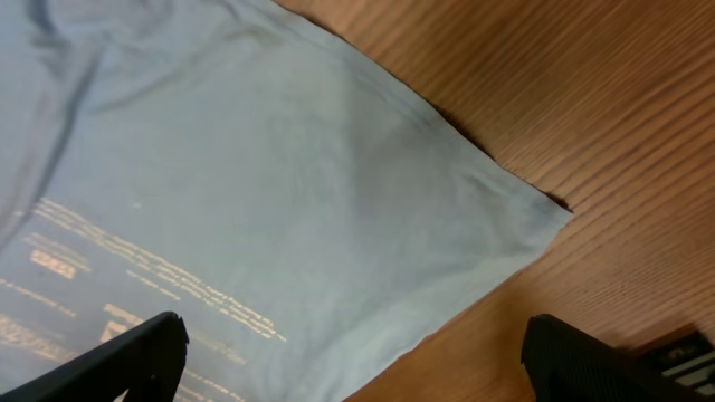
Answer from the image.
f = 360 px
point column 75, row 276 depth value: 0.35 m
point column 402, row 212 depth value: 0.28 m
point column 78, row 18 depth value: 0.24 m
